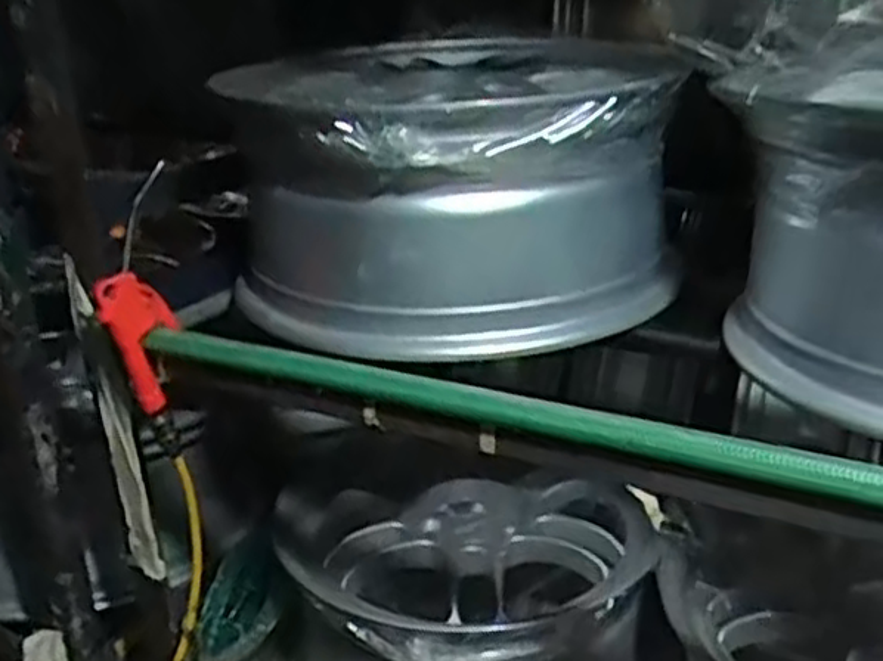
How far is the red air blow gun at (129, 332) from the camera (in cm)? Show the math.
Opposite edges: (103, 278), (165, 409)
Actual size: about 13.1 cm
Size in pixels = sqrt((165 - 103)^2 + (409 - 278)^2) = 145 px
Focal length: about 950 px
Depth = focal length * actual size / size in pixels = 950 * 13.1 / 145 = 85.8 cm
